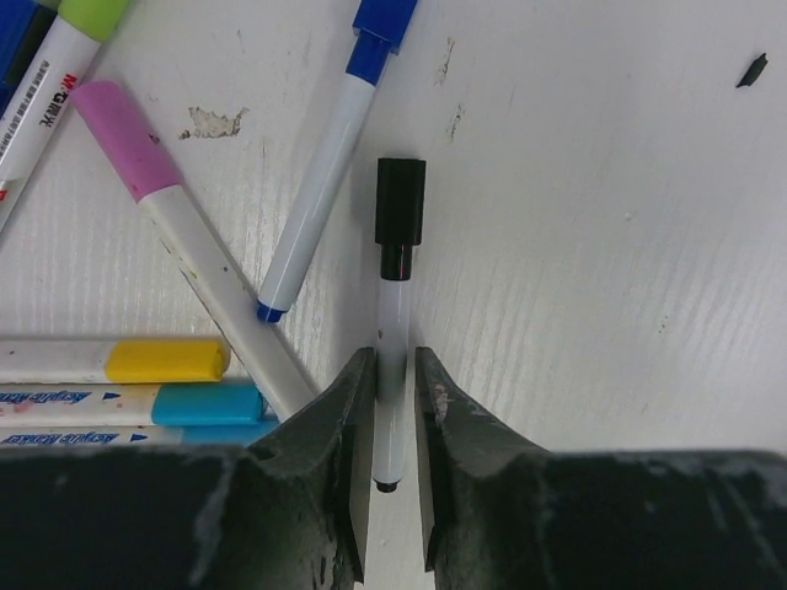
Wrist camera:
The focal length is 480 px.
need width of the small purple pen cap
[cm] 1.3 cm
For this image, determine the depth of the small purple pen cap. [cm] 12.6 cm
